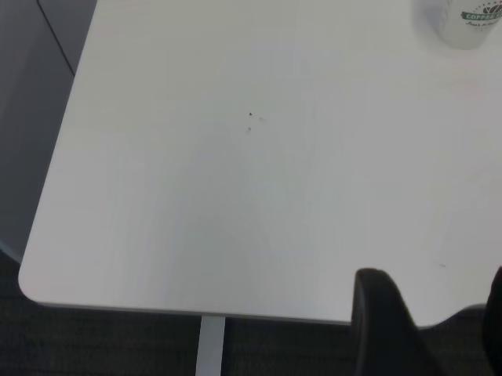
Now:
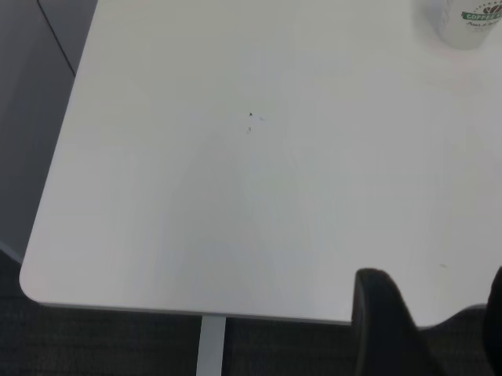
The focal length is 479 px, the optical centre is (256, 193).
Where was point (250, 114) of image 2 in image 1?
[250, 114]
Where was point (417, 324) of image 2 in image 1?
[417, 324]
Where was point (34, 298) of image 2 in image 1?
[34, 297]
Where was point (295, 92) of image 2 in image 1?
[295, 91]
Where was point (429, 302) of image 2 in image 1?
[428, 302]
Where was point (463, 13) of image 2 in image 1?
[463, 13]
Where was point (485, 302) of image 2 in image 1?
[485, 302]
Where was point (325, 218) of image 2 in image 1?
[325, 218]
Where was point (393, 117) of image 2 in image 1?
[393, 117]
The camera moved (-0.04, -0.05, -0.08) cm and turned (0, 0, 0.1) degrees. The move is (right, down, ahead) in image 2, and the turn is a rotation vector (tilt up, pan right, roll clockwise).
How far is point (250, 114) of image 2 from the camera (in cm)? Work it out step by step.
Match in image 1: (250, 114)
Lens distortion: small
With the camera's turn undone = (250, 114) rotated by (0, 0, -0.1) degrees = (250, 114)
Shift in x = 250 − 250 = 0 px, too small to triangulate
Depth by eye ≈ 56.2 cm
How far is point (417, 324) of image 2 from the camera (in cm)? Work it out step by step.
Match in image 1: (417, 324)
Lens distortion: small
With the camera's turn undone = (417, 324) rotated by (0, 0, -0.1) degrees = (417, 324)
Shift in x = 417 − 417 = 0 px, too small to triangulate
Depth by eye ≈ 45.4 cm
